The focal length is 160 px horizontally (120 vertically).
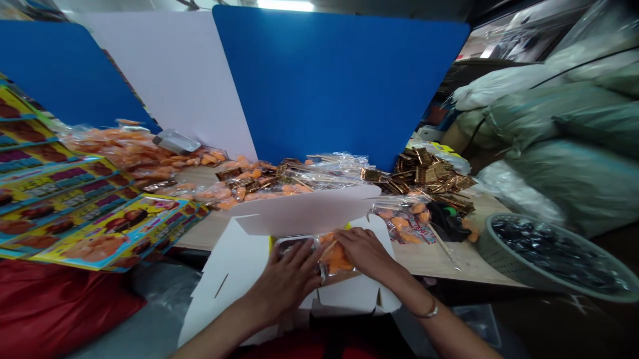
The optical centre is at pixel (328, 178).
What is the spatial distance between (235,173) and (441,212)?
2.549 ft

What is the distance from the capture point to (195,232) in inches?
17.09

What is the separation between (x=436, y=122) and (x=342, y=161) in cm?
163.4

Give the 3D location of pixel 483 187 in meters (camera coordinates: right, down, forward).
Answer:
(0.643, 0.050, 0.652)

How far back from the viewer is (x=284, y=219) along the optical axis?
1.064ft

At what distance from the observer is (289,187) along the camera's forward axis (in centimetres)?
56.4

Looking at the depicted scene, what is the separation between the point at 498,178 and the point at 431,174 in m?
0.573

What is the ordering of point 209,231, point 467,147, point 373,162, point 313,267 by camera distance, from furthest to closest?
point 467,147 → point 373,162 → point 209,231 → point 313,267

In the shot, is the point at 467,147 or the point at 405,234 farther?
the point at 467,147

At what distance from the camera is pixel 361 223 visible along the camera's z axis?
46.5cm

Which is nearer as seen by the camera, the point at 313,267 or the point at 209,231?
the point at 313,267

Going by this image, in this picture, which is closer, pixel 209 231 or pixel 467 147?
pixel 209 231

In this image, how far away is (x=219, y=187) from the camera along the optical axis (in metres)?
0.543

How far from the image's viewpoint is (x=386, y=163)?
0.676 metres

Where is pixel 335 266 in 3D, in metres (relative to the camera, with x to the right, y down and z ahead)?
(0.013, 0.242, 0.328)

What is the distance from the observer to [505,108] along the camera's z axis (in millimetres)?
809

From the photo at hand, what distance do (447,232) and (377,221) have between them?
0.206 m

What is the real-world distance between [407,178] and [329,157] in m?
0.324

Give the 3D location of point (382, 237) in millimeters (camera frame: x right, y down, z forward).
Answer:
(146, 215, 429)

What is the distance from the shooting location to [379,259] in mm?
286

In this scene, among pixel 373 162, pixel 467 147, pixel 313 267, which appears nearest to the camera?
pixel 313 267

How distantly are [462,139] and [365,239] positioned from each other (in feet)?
4.850

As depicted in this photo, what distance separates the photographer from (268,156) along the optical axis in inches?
25.74
